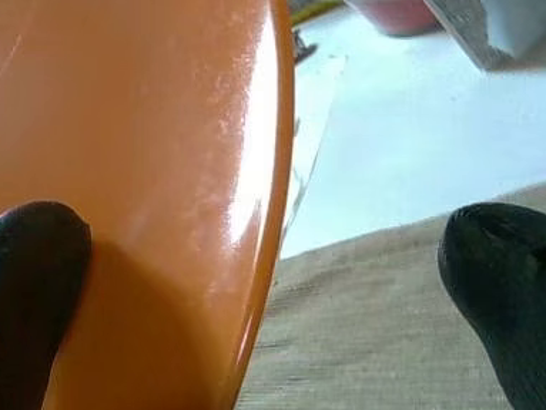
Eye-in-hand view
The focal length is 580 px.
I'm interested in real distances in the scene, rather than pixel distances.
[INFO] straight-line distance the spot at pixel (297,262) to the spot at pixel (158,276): 14.2 cm
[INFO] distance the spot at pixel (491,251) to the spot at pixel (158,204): 5.4 cm
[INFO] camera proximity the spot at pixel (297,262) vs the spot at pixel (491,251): the spot at pixel (491,251)
